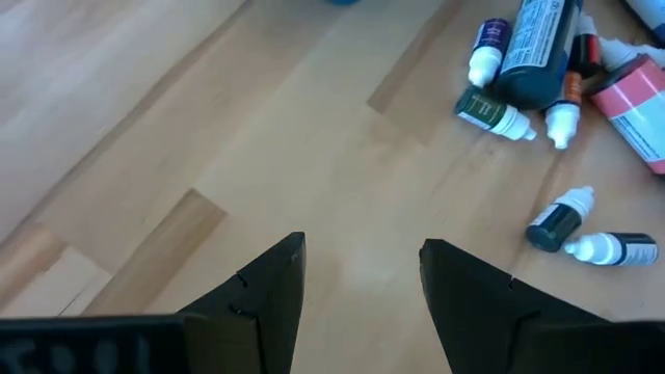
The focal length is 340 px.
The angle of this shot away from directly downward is 17°.
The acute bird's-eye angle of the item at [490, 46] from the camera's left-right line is 67°.
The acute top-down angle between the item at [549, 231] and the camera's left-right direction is 45°.
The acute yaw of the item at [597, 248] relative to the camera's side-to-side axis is 0°.
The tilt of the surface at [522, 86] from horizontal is 77°.
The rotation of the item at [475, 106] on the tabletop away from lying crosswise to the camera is 31°.
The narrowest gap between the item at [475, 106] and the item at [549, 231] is 4 centimetres.
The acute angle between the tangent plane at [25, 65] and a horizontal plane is 0°.
